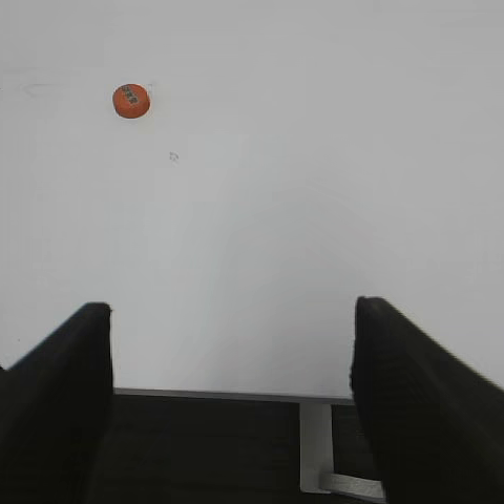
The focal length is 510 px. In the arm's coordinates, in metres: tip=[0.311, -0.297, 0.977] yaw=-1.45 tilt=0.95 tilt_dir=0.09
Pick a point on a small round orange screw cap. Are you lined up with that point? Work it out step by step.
Small round orange screw cap: at (129, 99)
Where the gripper would land if it went straight down: (219, 457)
Offset right in the picture ≈ -0.074 m
Offset up in the picture ≈ 0.272 m
Picture right, in the arm's axes = (cos(yaw), sin(yaw)) = (cos(-1.45), sin(-1.45)) = (0.121, -0.993)
Picture up, in the arm's axes = (-sin(yaw), cos(yaw)) = (0.993, 0.121)
Move = offset right × picture right + offset up × picture up = -0.074 × (0.121, -0.993) + 0.272 × (0.993, 0.121) = (0.261, 0.106) m
New position = tip + move = (0.311, -0.297) + (0.261, 0.106) = (0.572, -0.191) m
Distance to move = √(0.261² + 0.106²) = 0.282 m
Lined up (within 0.02 m)? 0.282 ≥ 0.02, so no
